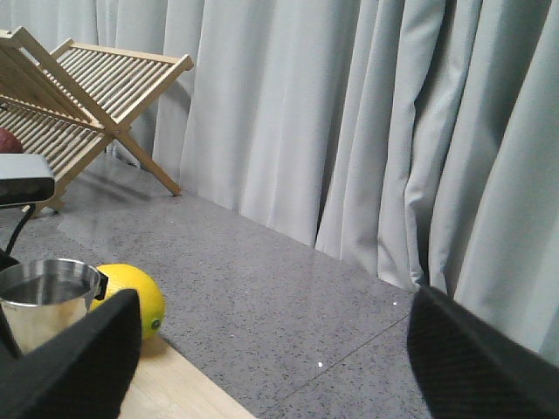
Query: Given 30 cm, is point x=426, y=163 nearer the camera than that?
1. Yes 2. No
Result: 2
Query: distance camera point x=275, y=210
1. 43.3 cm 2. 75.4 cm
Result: 2
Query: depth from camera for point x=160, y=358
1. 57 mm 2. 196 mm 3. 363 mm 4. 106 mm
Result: 3
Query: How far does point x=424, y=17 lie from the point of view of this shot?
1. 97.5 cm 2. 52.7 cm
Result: 2
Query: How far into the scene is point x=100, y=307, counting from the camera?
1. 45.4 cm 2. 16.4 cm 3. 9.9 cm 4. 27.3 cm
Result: 3
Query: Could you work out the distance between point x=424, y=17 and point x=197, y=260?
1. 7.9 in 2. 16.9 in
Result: 2
